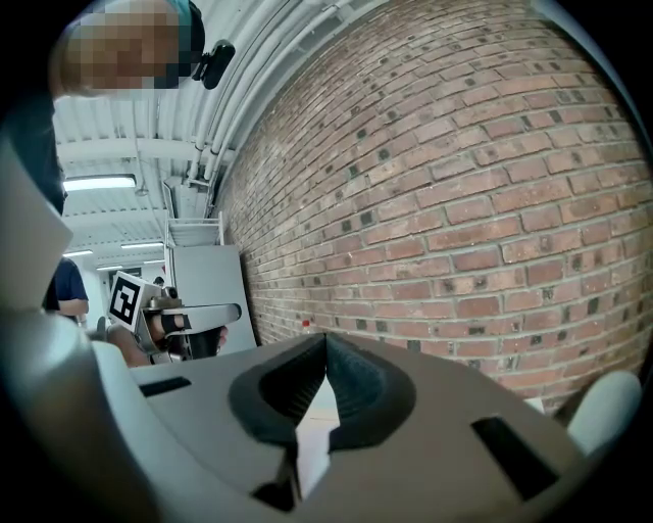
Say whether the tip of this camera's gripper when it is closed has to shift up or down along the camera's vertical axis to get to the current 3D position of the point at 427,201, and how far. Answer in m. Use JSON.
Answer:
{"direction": "up", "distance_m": 0.201}

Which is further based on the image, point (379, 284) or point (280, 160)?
point (280, 160)

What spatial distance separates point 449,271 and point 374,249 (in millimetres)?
218

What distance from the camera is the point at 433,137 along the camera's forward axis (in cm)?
30.1

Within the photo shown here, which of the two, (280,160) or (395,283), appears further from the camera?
(280,160)

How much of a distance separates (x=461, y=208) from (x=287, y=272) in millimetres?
761

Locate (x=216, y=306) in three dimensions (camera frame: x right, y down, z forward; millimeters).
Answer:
(-147, 65, 177)

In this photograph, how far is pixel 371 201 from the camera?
0.45 metres

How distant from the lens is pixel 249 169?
1.09m

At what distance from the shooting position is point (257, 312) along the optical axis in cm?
116.0

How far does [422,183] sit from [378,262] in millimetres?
258

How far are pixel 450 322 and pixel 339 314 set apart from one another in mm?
382

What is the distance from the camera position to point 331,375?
0.10 m

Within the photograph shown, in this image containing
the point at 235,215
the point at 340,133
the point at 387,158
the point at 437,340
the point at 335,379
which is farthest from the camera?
the point at 235,215

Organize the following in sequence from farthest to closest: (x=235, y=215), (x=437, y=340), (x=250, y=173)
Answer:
1. (x=235, y=215)
2. (x=250, y=173)
3. (x=437, y=340)

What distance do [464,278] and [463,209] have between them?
166mm

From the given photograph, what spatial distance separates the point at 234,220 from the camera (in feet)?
4.55

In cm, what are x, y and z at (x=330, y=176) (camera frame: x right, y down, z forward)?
(1.6, -31.8, 55.2)

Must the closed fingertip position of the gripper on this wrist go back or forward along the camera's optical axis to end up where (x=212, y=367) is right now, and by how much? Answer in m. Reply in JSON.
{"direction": "back", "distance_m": 0.057}

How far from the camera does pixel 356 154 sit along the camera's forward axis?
0.47 m

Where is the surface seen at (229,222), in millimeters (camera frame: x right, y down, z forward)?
(-1091, -410, 1544)

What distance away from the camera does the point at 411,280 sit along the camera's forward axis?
0.39 m

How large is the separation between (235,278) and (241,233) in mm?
419

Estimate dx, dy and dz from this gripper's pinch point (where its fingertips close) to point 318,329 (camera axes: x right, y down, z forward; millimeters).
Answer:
(-26, 274, 564)

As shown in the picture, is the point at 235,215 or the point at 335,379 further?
the point at 235,215

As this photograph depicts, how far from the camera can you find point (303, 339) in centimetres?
9.7

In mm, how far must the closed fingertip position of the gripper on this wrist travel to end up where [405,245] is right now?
380
